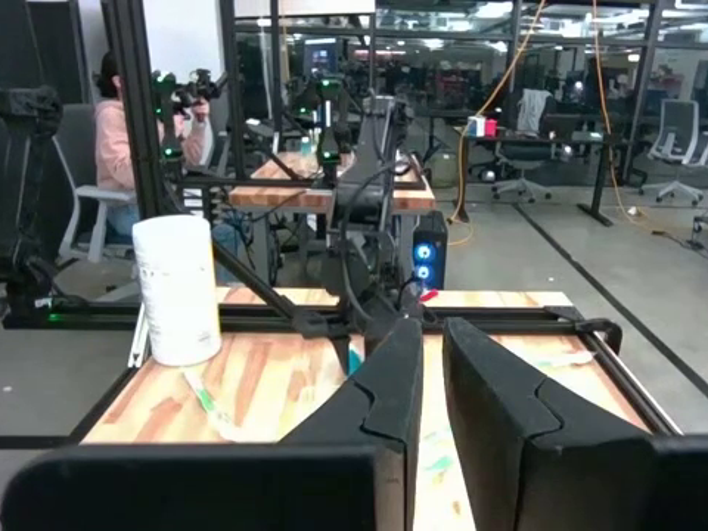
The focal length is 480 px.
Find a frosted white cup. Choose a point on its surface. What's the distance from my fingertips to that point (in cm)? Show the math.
Where the fingertips would meet: pixel (437, 345), depth ≈ 10.9 cm
Frosted white cup: pixel (176, 288), depth ≈ 68.7 cm
Ahead = object depth - fingertip depth = 68.7 - 10.9 = 57.8 cm
Right of the fingertips ≈ -31.8 cm
Down from the fingertips ≈ 1.8 cm
Straight-line distance = √(ahead² + right² + down²) = √(57.8² + (-31.8)² + 1.8²) = 66.0 cm
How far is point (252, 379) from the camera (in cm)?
70.8
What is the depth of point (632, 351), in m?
2.25
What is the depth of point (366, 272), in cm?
58.1
